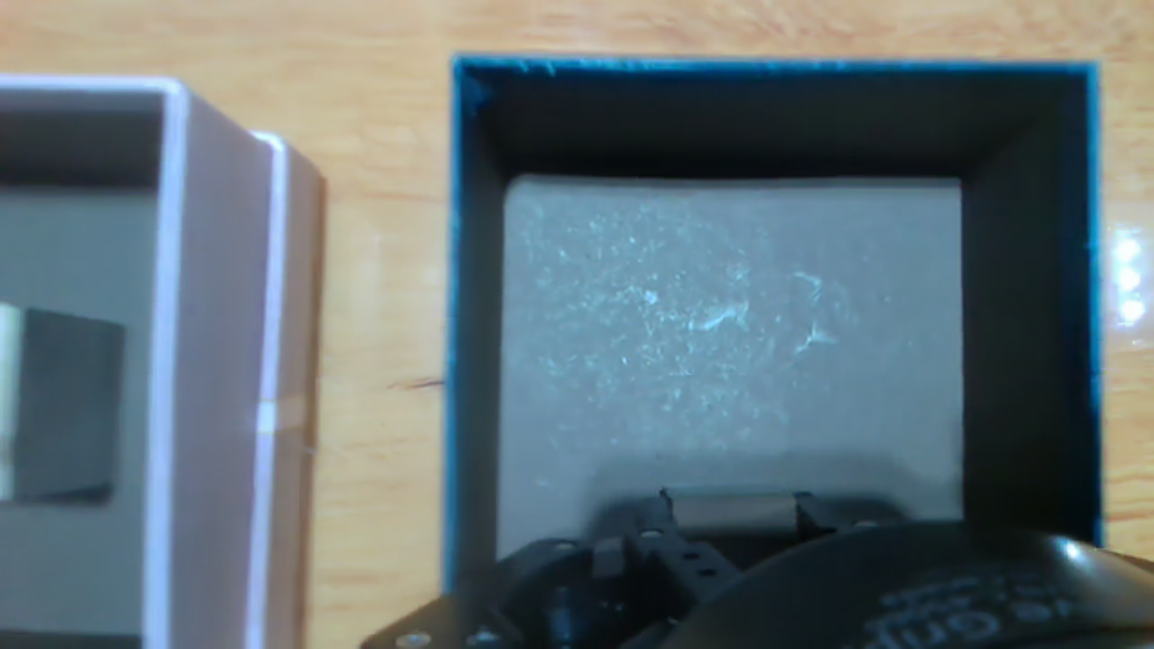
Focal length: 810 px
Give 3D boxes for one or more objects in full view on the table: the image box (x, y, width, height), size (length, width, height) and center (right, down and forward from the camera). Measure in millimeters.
blue square box: [445, 56, 657, 530], [148, 120, 76], [45, 2, 221] mm

